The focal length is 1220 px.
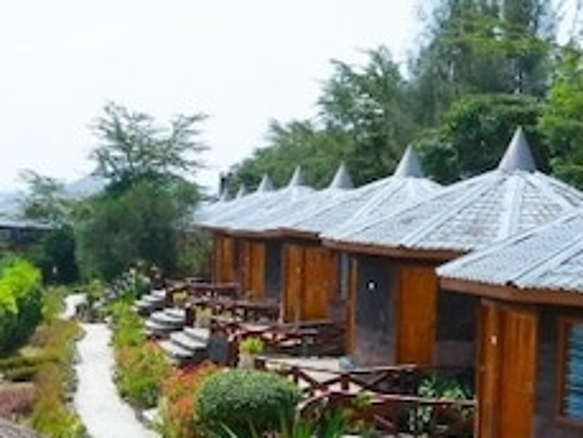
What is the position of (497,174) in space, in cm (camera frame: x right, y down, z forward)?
(387, -84, 2282)

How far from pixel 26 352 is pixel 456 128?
17319 millimetres

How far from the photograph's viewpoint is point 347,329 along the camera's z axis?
85.9ft

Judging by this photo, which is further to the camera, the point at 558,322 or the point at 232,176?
the point at 232,176

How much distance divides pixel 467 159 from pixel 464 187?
2146 cm

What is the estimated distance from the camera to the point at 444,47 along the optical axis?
183ft

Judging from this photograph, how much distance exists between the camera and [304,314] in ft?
100

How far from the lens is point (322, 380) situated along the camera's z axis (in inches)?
762

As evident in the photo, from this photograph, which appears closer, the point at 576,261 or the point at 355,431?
the point at 576,261

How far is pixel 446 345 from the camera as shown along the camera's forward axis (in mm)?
21022

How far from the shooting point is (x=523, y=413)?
14.9 meters

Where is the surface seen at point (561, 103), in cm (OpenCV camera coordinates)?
(868, -374, 3904)

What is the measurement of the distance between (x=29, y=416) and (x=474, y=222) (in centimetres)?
874

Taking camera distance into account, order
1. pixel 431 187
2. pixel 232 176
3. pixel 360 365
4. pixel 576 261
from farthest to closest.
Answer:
pixel 232 176
pixel 431 187
pixel 360 365
pixel 576 261

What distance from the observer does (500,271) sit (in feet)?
48.3

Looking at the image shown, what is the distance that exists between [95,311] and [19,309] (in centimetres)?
693

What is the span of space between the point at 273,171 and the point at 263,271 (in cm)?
2714

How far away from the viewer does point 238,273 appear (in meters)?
41.3

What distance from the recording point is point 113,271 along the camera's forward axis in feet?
165

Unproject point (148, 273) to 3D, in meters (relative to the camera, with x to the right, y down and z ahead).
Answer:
(-5.57, 2.19, 48.89)

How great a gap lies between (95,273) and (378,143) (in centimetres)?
1335

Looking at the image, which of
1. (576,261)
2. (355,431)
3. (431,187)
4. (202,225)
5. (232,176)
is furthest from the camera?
(232,176)
